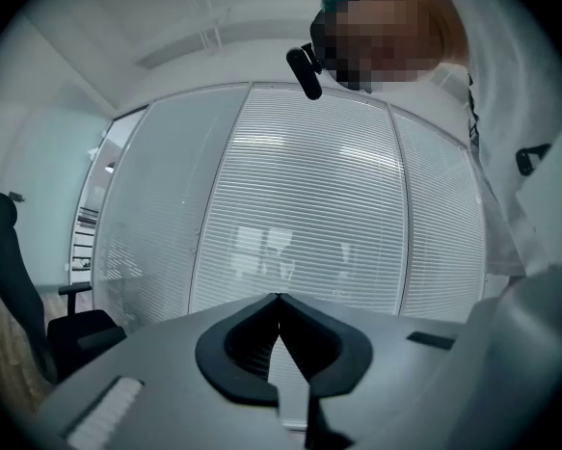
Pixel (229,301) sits 63.8cm from the camera.
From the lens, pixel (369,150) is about 74.6cm away.
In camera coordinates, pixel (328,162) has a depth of 73.7cm.
